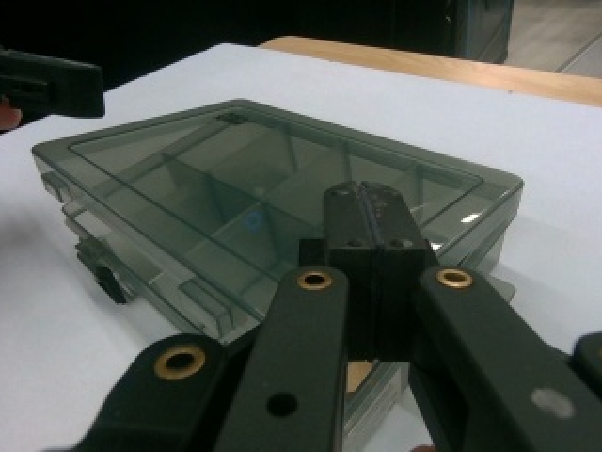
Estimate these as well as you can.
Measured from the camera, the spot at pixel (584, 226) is 20.3 centimeters away.
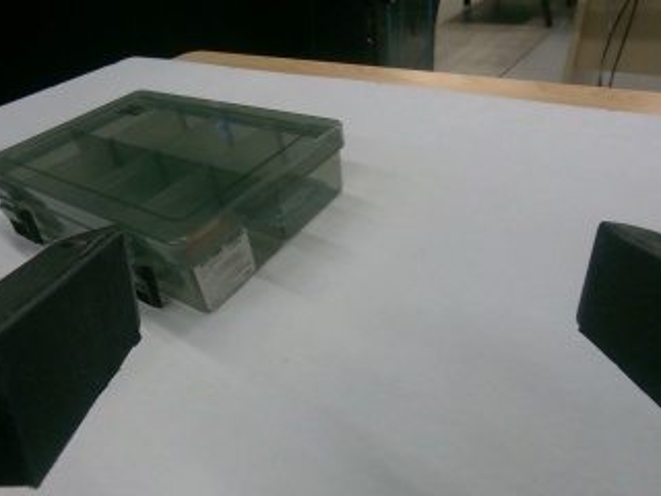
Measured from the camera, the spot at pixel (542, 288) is 20.9 centimeters away.
